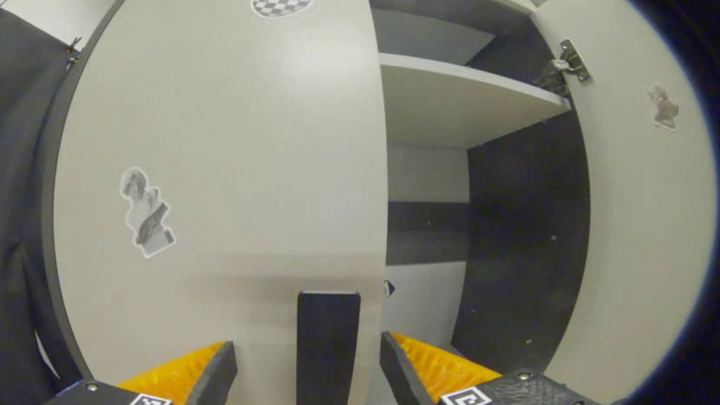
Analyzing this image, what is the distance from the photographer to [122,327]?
129 mm

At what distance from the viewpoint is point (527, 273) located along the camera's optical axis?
12.97 inches

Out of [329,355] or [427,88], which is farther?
[427,88]

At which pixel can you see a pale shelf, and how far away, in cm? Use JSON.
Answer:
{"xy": [453, 106], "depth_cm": 30.2}

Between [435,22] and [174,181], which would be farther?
[435,22]

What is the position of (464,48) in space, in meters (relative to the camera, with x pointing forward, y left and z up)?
(0.395, -0.201, 0.301)

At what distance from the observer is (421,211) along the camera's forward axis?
0.468 m

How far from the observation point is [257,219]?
153 millimetres

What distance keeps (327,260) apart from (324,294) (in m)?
0.041

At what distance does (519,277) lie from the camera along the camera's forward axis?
345 mm

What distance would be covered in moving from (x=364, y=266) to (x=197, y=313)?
11.4 cm

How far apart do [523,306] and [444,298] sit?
0.597ft

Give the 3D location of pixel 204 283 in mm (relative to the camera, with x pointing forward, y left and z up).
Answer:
(145, 94, -58)

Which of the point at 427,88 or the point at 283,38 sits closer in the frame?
the point at 283,38

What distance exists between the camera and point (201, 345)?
0.141 m

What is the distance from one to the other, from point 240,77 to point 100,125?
12.2cm

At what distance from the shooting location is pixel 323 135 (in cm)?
16.4

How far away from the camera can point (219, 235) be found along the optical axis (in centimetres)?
14.8
